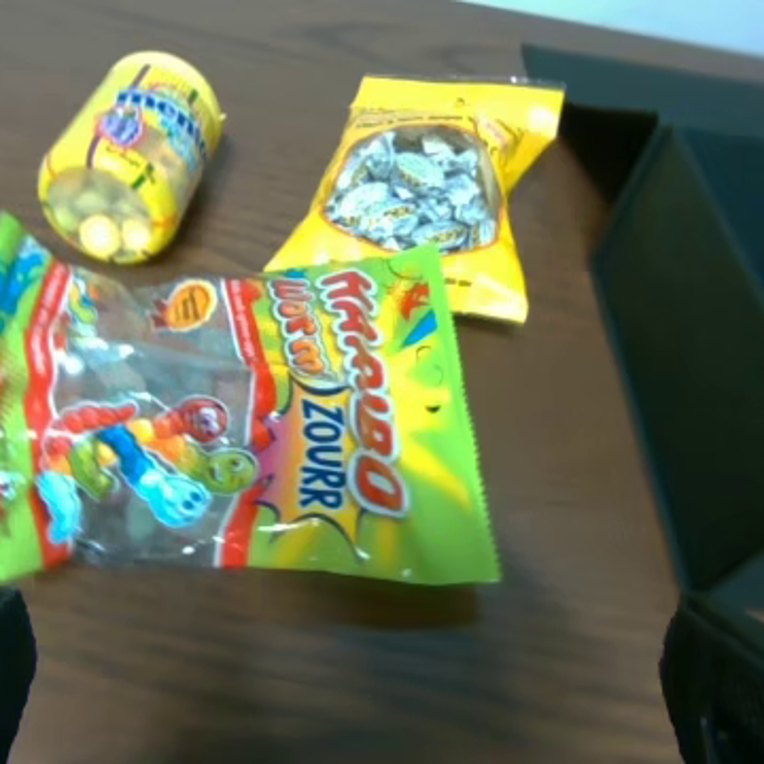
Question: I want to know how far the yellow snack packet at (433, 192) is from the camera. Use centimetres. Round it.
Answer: 32 centimetres

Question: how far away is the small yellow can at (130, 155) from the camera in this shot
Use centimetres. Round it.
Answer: 26 centimetres

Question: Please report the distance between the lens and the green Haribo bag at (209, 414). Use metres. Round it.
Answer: 0.23 metres

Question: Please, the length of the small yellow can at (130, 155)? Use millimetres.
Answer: 98 millimetres

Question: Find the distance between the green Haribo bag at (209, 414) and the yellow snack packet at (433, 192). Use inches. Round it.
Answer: 6 inches

